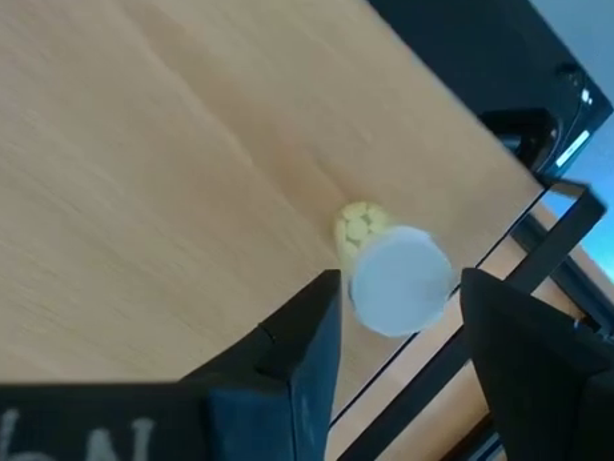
Expressed in the hand's own frame, the displacement to the pale yellow bottle @ 385,269 is 4 mm to the left, 10 mm up and 6 mm back.
